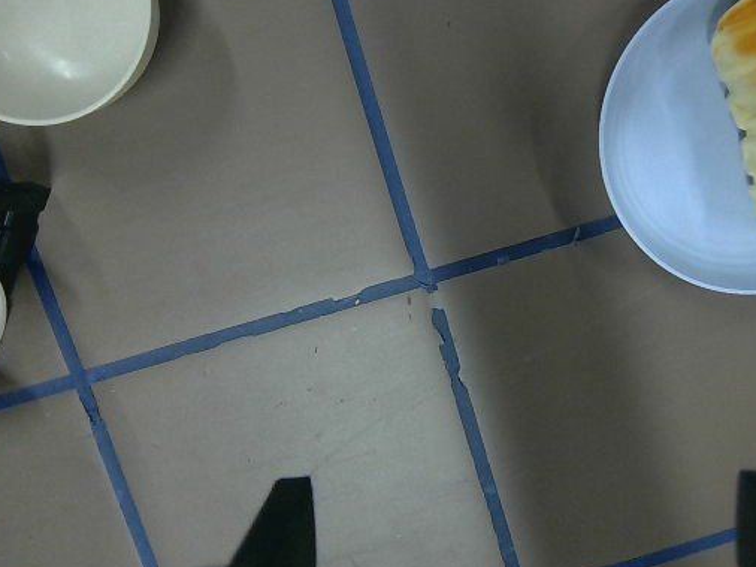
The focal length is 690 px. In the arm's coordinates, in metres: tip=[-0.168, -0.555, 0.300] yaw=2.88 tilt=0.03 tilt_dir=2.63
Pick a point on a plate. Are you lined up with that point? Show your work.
Plate: pixel (673, 168)
Spot straight below the gripper: (472, 276)
Offset right in the image: about 0.133 m
Offset up in the image: about 0.070 m
Image right, in the arm's axes = (cos(yaw), sin(yaw)) = (cos(2.88), sin(2.88)) = (-0.966, 0.259)
Image up, in the arm's axes = (-sin(yaw), cos(yaw)) = (-0.259, -0.966)
Move = offset right * image right + offset up * image up = 0.133 * (-0.966, 0.259) + 0.070 * (-0.259, -0.966) = (-0.147, -0.033) m
New position = tip + move = (-0.168, -0.555) + (-0.147, -0.033) = (-0.315, -0.588) m
Distance to move = sqrt((-0.147)^2 + (-0.033)^2) = 0.151 m
Lined up (within 0.02 m)? 0.151 >= 0.02, so no
